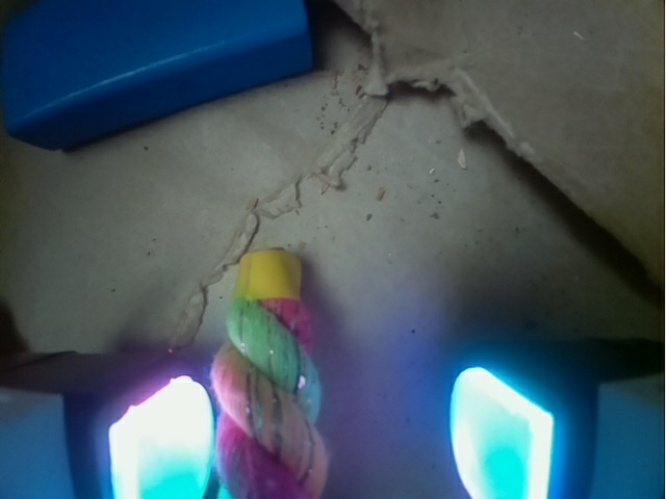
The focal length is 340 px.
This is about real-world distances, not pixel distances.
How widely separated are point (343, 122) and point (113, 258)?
60 mm

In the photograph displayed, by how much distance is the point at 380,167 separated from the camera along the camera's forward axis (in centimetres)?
7.4

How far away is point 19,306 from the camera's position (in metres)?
0.075

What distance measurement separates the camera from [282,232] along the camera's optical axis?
0.075 metres

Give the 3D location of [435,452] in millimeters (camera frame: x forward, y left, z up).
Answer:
(70, -25, -42)

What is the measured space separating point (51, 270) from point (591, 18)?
5.43 inches

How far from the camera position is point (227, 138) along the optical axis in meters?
0.076

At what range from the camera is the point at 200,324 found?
0.244 feet

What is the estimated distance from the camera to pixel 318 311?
74 millimetres

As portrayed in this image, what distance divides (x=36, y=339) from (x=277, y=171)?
6.8cm

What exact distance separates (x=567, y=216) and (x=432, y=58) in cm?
4.4

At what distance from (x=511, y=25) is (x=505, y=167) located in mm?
32

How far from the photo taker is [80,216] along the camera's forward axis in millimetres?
77

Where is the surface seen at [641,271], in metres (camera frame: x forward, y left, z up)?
(0.068, -0.071, -0.004)

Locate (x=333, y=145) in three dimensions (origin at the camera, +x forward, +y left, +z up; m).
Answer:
(0.074, -0.004, 0.023)

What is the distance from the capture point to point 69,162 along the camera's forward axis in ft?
0.252

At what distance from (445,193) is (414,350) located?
34 millimetres

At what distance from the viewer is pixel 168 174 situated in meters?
0.077
